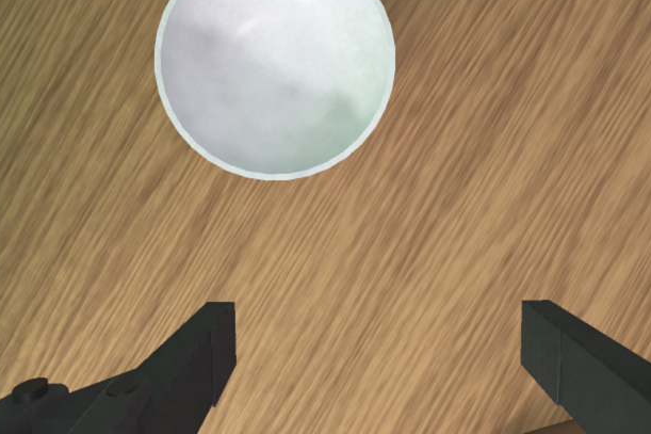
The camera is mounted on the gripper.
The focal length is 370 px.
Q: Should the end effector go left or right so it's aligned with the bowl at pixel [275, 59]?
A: Left.
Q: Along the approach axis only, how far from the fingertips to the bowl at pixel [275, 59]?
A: 11.0 centimetres forward.
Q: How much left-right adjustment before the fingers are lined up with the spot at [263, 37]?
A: That's 5.4 centimetres to the left.
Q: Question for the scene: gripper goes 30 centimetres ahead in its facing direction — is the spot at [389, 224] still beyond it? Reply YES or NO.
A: NO
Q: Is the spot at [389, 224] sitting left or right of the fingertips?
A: That's right.
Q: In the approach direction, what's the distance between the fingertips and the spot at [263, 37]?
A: About 11.1 centimetres along the axis.
